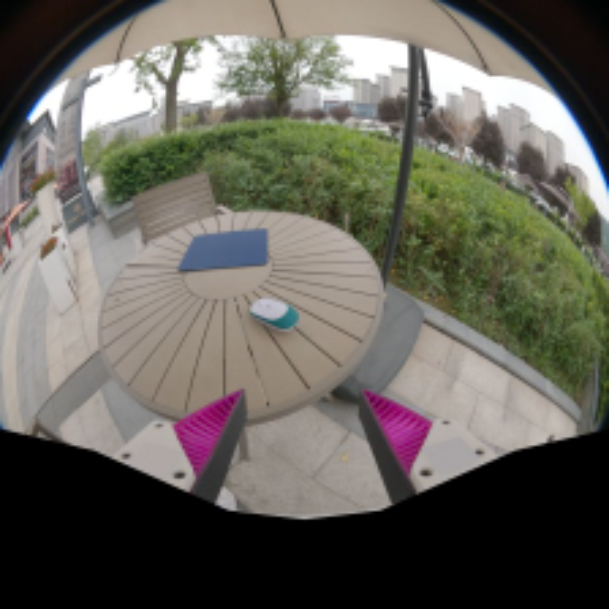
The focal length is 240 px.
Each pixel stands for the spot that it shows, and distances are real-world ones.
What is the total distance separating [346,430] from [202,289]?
34.11 inches

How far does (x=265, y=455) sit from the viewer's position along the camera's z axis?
2.853 feet

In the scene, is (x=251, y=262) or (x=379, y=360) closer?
(x=251, y=262)

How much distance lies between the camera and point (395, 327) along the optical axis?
1.319 metres

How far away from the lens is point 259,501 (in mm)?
702

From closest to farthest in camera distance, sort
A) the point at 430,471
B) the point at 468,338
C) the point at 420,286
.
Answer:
the point at 430,471, the point at 468,338, the point at 420,286

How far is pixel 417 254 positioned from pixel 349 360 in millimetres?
1372

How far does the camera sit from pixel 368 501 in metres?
0.698

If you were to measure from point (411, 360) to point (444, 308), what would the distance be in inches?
21.01

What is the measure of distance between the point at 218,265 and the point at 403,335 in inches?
42.77

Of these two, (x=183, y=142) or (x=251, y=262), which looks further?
(x=183, y=142)

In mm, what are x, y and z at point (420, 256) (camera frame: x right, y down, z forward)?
(801, -325, 1500)

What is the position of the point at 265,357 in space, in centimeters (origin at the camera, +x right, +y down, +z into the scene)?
(-7.0, 9.5, 40.9)

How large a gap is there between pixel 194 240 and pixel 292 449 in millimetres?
917

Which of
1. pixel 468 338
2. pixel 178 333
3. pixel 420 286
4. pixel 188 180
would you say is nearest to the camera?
pixel 178 333

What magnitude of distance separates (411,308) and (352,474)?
3.487ft

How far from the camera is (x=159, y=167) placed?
96.87 inches

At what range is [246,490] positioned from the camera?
733 millimetres

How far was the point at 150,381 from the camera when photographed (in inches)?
13.68

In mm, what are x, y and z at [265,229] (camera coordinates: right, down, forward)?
(-130, -241, 745)

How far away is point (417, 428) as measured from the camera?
99 millimetres

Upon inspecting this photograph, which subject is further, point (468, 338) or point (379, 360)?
point (468, 338)

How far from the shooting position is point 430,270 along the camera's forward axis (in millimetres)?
1489
